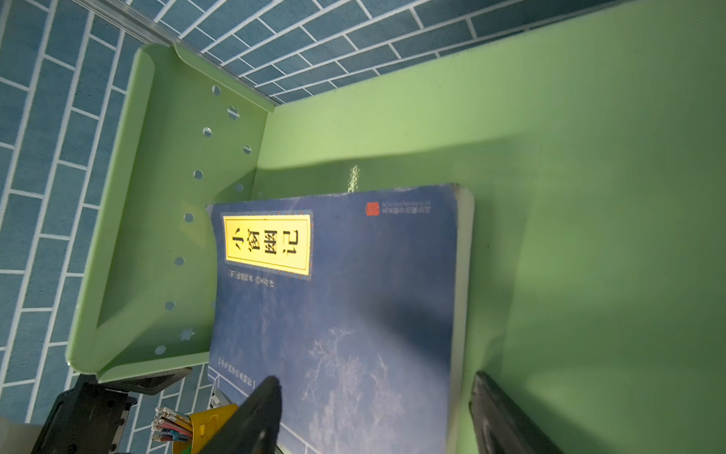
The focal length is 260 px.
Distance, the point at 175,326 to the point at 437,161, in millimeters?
209 millimeters.

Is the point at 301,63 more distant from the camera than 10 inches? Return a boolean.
True

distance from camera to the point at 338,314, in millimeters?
125 millimeters.

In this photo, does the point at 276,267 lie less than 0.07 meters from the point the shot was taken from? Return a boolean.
False

